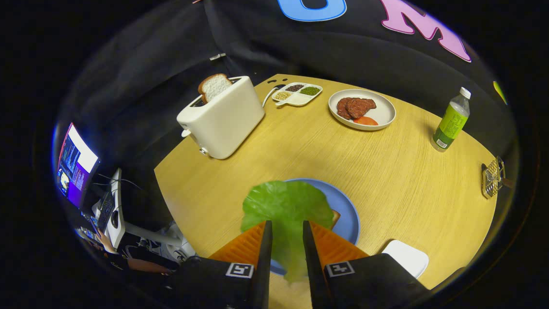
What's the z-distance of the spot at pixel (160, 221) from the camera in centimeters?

87.5 cm.

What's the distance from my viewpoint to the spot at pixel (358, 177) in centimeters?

28.6 cm.

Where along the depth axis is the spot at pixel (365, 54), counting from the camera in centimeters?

38.8 cm.

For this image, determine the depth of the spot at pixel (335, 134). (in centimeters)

37.3 cm.

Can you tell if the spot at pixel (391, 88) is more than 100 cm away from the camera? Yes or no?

No.

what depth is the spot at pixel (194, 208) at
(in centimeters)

34.7 cm.

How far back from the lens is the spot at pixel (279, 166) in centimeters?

35.7 cm.

